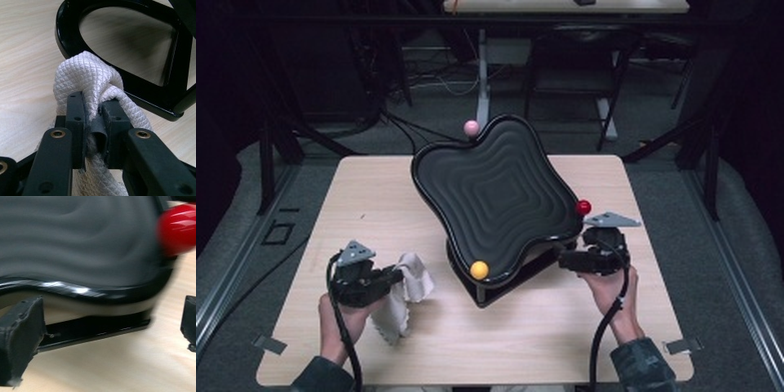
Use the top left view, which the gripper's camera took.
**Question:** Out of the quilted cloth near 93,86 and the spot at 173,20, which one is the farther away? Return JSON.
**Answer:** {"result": "spot at 173,20"}

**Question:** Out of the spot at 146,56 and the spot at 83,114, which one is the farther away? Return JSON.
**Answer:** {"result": "spot at 146,56"}

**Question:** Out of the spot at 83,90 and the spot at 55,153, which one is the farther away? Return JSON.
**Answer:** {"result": "spot at 83,90"}

